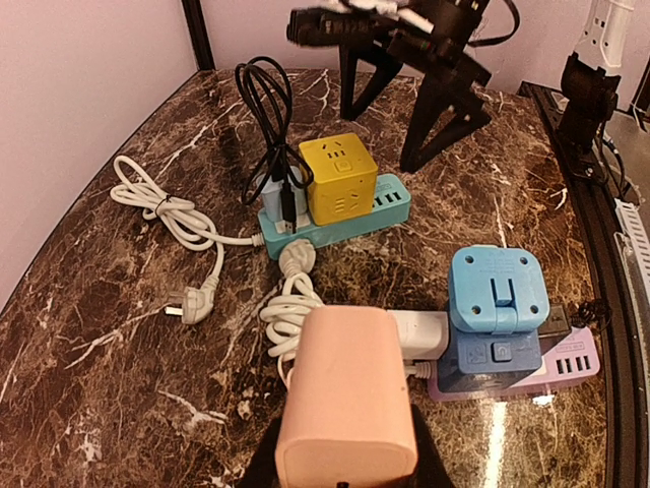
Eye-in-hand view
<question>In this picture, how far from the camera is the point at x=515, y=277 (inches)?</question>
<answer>The camera is 7.7 in from the point at x=515, y=277.</answer>
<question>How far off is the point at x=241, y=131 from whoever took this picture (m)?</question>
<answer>Close to 0.509 m.</answer>
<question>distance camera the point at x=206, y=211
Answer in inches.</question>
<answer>About 16.0 in.</answer>
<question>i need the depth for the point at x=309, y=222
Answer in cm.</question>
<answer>33.4 cm, roughly.</answer>
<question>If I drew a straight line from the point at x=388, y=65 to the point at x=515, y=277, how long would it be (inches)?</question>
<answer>~8.5 in</answer>
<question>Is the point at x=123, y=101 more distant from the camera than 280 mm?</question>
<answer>yep</answer>
